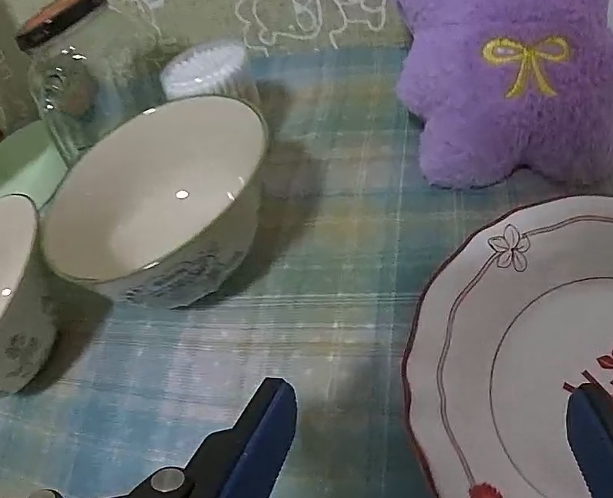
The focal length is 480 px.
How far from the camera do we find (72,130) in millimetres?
295

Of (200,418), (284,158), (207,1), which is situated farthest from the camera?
(207,1)

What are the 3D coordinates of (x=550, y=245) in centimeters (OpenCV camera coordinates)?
(10.8, -0.2, 19.1)

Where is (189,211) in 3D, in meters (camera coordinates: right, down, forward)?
(-0.066, -0.020, 0.258)

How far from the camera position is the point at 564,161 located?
0.225 metres

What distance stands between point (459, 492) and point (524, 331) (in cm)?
8.3

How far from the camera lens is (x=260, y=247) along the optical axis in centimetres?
26.7

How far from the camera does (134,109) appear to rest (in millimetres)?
314

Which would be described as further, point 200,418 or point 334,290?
point 334,290

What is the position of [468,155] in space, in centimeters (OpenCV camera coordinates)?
(8.4, -5.0, 23.6)

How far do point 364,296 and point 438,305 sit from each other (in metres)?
0.055

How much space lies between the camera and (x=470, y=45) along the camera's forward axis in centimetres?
21.3

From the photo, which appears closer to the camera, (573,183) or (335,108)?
(573,183)

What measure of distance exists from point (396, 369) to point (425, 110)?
0.461 feet

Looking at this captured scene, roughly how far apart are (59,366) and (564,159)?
0.314 m

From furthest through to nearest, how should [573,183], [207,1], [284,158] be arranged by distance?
[207,1] → [284,158] → [573,183]

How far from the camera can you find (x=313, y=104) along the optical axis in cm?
34.5

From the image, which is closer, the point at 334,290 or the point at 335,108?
the point at 334,290

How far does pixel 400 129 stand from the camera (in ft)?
0.993

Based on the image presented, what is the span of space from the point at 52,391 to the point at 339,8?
33.7 cm

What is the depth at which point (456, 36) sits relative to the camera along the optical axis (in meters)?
0.217

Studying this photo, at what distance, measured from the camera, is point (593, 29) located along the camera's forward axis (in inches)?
7.76
